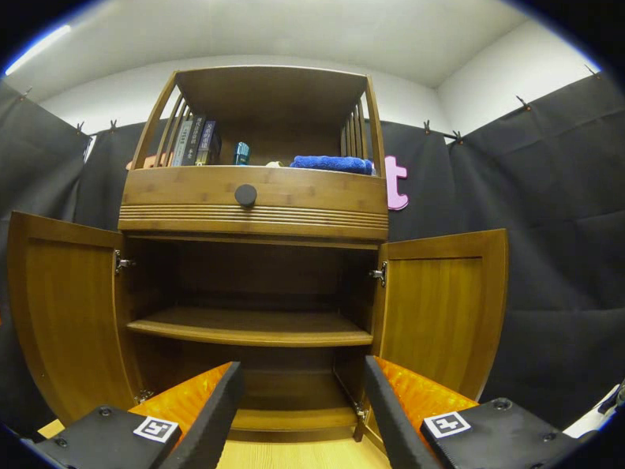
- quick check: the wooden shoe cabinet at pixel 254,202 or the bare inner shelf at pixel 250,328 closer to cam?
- the wooden shoe cabinet
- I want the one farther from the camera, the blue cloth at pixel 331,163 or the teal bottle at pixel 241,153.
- the teal bottle
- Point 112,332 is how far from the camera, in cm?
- about 35.7 cm
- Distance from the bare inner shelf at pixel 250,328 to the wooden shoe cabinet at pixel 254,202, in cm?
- about 33.5 cm
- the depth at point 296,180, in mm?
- about 514 mm
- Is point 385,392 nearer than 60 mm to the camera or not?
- no
